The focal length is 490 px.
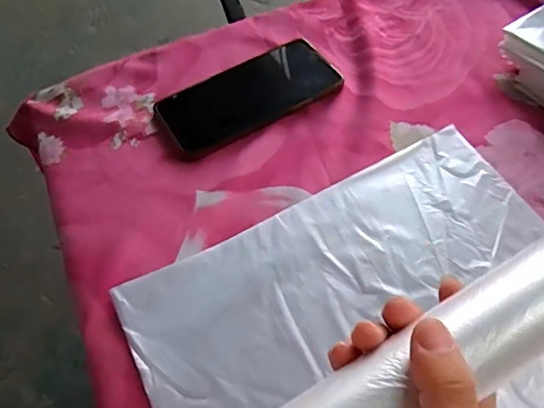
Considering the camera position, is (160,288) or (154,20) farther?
(154,20)

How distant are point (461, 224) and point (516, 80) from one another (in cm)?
16.1

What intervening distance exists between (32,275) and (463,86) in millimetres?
877

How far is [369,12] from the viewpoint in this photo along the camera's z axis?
1.621 feet

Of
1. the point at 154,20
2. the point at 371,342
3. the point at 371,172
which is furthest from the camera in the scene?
the point at 154,20

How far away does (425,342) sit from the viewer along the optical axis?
0.188 m

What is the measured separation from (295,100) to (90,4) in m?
1.143

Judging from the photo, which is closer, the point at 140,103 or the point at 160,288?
the point at 160,288

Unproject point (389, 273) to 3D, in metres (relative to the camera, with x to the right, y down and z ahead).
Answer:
(0.085, 0.050, 0.353)

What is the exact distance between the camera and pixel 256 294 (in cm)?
34.7

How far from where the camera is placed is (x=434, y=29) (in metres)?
0.481

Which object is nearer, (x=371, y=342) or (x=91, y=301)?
(x=371, y=342)

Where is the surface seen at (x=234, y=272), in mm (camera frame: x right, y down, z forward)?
(-27, 50, 357)

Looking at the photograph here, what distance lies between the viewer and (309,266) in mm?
360

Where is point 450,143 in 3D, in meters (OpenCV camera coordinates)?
(0.148, -0.050, 0.406)

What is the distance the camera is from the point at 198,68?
1.557 ft

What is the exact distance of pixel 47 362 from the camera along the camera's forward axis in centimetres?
90.8

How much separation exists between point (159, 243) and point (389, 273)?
173mm

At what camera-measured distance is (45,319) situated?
0.945 m

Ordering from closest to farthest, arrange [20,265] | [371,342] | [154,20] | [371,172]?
[371,342]
[371,172]
[20,265]
[154,20]

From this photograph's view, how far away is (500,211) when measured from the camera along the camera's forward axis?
370mm

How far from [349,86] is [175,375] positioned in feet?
0.927

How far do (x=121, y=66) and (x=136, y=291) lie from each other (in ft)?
0.764
